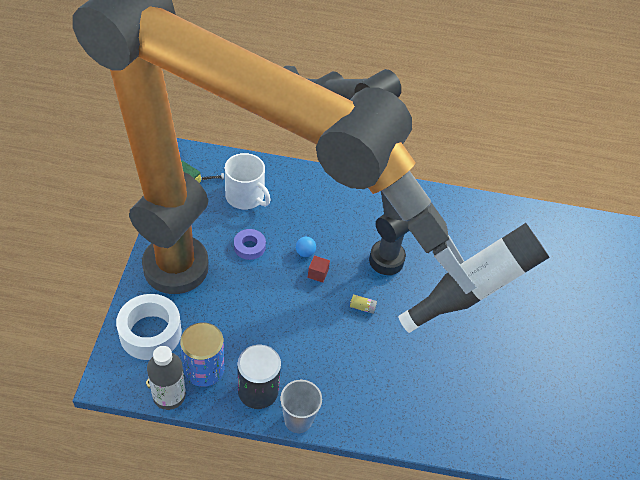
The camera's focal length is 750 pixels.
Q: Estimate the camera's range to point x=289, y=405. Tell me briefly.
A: That's 1.33 metres.
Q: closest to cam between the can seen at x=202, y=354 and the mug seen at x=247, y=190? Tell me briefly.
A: Should be the can.
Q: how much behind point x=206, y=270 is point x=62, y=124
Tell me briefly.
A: 1.47 metres more distance.
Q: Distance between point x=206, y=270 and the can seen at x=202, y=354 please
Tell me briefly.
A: approx 0.26 metres
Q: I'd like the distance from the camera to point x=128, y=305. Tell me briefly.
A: 1.40 metres, roughly.
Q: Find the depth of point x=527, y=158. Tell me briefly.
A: Its depth is about 3.07 metres.
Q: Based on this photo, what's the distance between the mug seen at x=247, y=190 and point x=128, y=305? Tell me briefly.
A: Straight line: 0.36 metres.
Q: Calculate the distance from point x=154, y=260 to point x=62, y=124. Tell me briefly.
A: I get 1.71 metres.
